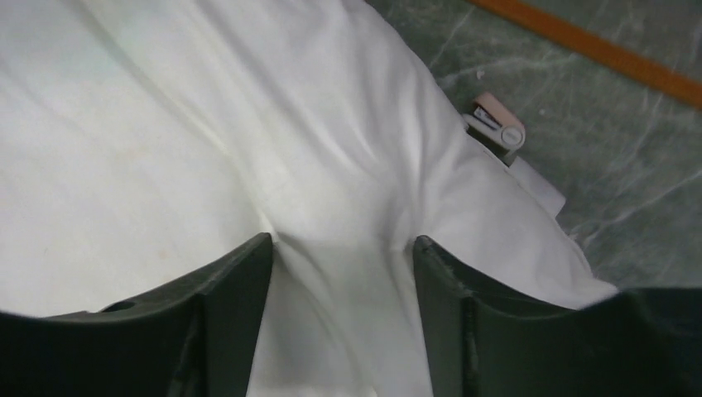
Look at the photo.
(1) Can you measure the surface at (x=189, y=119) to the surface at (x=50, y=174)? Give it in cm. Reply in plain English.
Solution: My estimate is 8.2 cm.
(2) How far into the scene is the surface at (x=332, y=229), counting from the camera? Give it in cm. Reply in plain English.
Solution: The surface at (x=332, y=229) sits about 15.3 cm away.
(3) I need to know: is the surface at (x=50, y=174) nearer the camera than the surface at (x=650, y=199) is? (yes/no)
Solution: Yes
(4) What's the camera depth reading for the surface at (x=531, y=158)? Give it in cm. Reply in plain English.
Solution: The surface at (x=531, y=158) sits about 37.0 cm away.
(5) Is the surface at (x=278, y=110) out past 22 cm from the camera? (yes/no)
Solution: No
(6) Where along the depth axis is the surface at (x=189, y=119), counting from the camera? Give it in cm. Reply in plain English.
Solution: Approximately 17.4 cm.
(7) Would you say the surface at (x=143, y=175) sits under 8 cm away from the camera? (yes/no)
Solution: No
